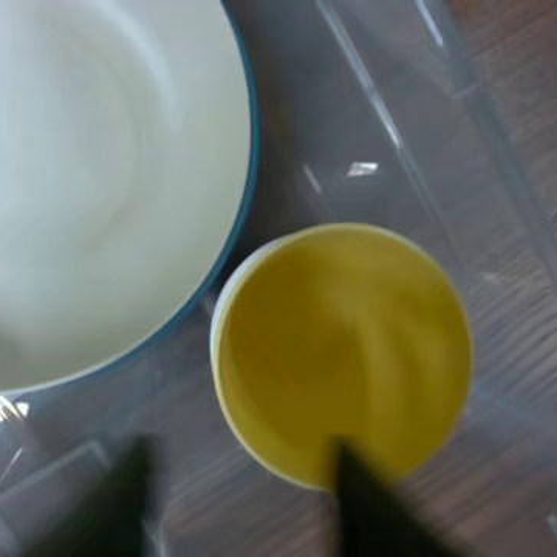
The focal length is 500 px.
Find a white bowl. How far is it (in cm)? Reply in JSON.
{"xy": [2, 140], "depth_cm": 23.3}
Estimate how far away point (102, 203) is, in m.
0.239
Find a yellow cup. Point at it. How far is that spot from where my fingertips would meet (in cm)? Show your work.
Where the fingertips would meet: at (240, 457), depth ≈ 9.5 cm
Yellow cup: at (342, 338), depth ≈ 15.9 cm
Forward = object depth − fingertip depth = 15.9 − 9.5 = 6.4 cm
Right of the fingertips ≈ 3.2 cm
Down from the fingertips ≈ -1.5 cm
Straight-line distance = √(forward² + right² + down²) = √(6.4² + 3.2² + (-1.5)²) = 7.3 cm
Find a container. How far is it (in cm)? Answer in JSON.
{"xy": [548, 481], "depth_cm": 29.4}
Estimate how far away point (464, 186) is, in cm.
27.5
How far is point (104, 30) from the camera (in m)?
0.221
